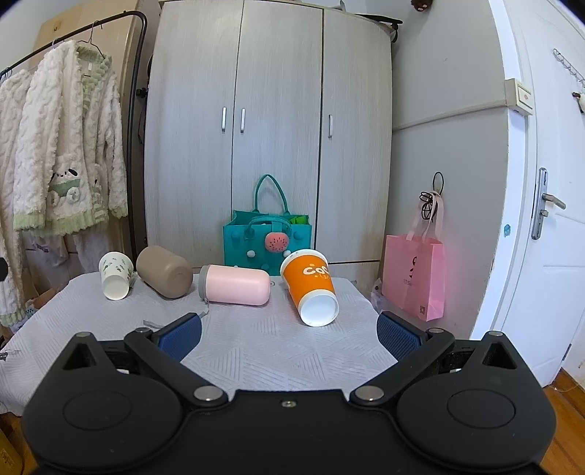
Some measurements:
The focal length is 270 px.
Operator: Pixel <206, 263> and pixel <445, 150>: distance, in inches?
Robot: 39.9
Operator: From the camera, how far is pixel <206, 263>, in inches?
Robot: 42.4
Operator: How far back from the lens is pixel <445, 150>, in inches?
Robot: 31.3
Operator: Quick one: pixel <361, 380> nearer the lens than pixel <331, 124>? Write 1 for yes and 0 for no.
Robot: 1
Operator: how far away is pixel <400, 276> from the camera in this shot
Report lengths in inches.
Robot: 38.5
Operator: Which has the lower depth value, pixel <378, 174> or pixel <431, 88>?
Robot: pixel <431, 88>
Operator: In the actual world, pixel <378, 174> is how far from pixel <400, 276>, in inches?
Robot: 18.7
